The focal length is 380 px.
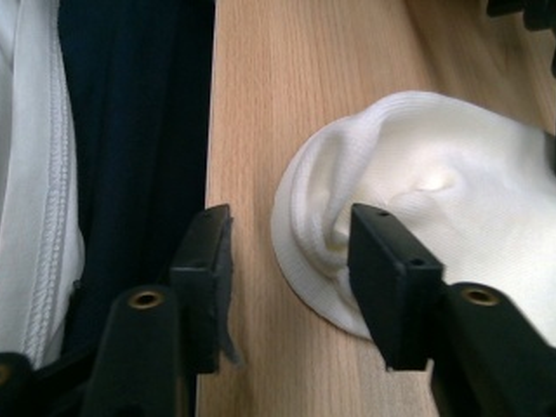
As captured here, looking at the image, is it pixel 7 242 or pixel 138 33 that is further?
pixel 138 33

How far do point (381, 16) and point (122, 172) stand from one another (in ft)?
0.42

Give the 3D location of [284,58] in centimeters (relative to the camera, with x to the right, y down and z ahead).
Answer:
(0.2, -5.8, 14.5)

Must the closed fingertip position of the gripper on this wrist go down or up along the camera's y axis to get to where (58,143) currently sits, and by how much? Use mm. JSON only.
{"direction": "up", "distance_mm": 33}

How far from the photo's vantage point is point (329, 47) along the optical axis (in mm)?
152

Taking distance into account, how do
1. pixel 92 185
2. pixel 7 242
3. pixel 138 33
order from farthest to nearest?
pixel 138 33
pixel 92 185
pixel 7 242

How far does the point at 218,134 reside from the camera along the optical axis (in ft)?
0.41

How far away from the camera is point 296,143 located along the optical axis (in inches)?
5.14

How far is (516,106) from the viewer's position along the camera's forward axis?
160 mm

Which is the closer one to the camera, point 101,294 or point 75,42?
point 101,294

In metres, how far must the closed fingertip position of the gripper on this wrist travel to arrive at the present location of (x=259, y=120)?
0.04

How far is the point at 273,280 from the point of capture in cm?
9.7

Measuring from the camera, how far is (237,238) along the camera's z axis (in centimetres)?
10.6

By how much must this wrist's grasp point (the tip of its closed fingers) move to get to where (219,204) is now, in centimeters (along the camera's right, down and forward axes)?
(-2.1, -1.0, 0.4)

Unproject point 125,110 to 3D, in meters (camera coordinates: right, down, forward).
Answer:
(-0.062, -0.040, 0.151)

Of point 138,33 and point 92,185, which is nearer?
point 92,185

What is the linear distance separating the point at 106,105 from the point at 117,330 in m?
0.12

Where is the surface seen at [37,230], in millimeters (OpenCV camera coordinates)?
(-83, 8, 126)

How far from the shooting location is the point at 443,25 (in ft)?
0.56

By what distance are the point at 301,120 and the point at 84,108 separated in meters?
0.09

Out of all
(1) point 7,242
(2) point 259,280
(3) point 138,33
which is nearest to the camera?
(2) point 259,280

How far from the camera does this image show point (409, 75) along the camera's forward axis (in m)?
0.15

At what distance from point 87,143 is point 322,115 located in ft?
0.30

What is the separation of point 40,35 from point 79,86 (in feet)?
0.08

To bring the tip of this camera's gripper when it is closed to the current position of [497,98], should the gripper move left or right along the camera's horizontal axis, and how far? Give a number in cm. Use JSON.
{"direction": "right", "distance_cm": 8.7}

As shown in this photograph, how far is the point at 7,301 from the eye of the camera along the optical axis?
0.12 meters

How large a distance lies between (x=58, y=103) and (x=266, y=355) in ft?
0.40
